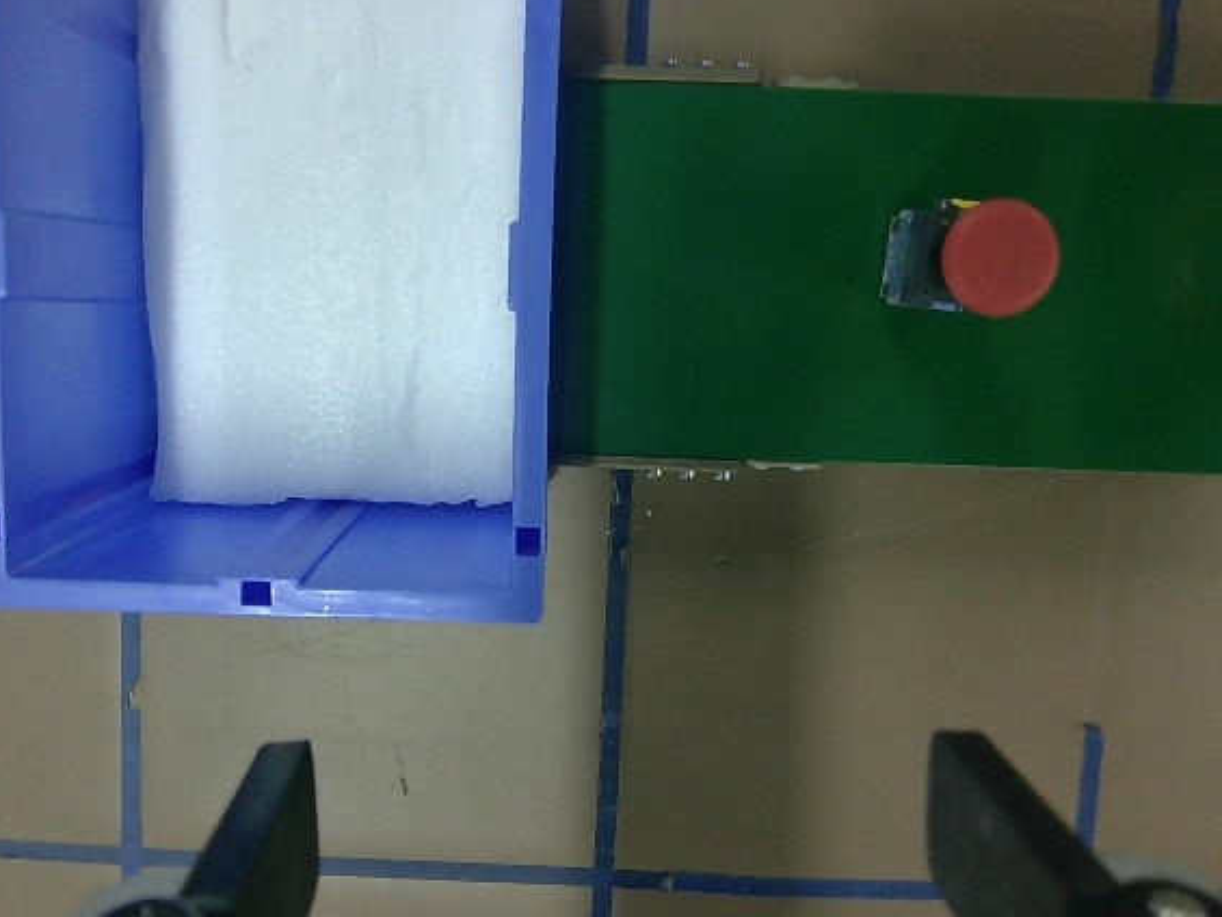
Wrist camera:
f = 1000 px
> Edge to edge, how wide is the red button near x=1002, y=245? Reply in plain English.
The breadth of the red button near x=1002, y=245 is about 37 mm.
